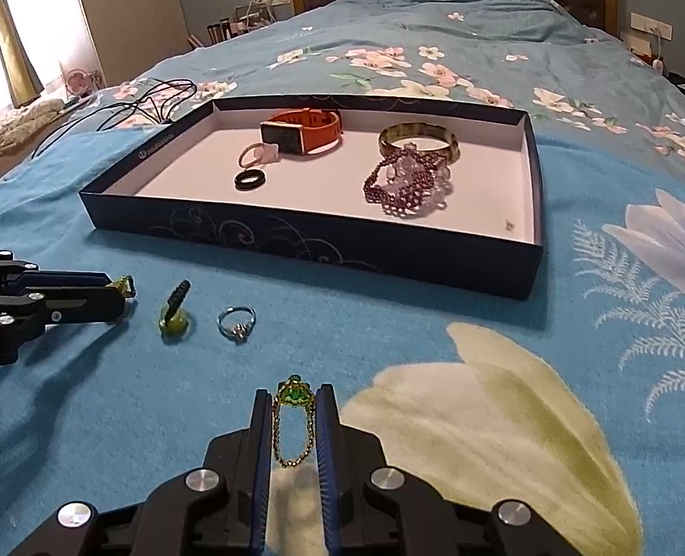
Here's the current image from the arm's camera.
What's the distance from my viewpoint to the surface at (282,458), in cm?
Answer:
13.0 cm
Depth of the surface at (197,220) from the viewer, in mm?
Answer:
230 mm
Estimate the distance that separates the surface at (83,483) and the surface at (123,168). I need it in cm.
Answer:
25.1 cm
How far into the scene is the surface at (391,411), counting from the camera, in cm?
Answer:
15.1 cm
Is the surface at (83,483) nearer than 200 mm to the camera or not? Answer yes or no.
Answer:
yes
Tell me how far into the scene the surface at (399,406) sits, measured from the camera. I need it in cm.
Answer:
15.2 cm
